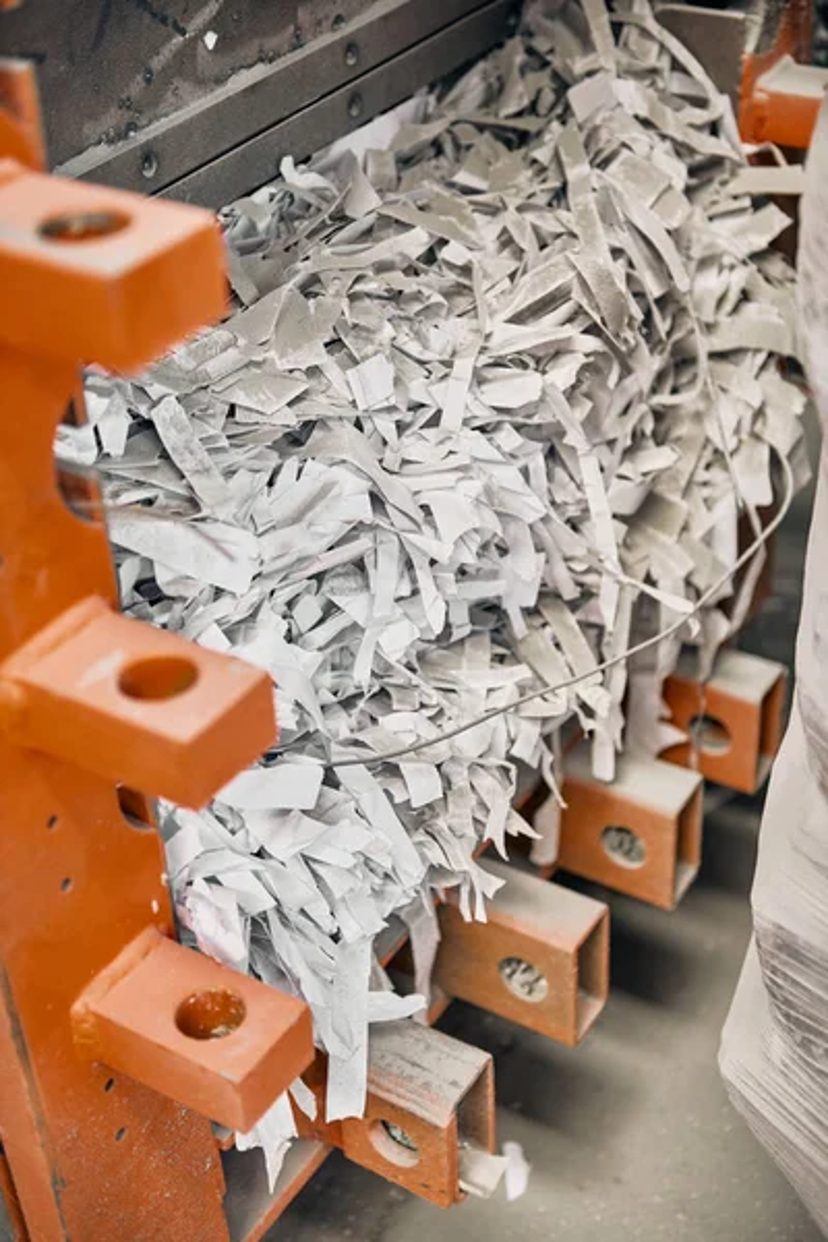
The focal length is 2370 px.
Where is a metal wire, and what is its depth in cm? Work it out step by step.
Position in the image: (597, 669)
Edge pixels: (336, 769), (791, 499)
Size in pixels = √((791 - 336)² + (769 - 499)²) = 529 px
Real size ≈ 60.0 cm
Distance = focal length × real size / size in pixels = 2370 × 60.0 / 529 = 268.8 cm
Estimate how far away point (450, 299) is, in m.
3.09
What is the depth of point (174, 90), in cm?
296.9
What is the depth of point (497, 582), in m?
2.87
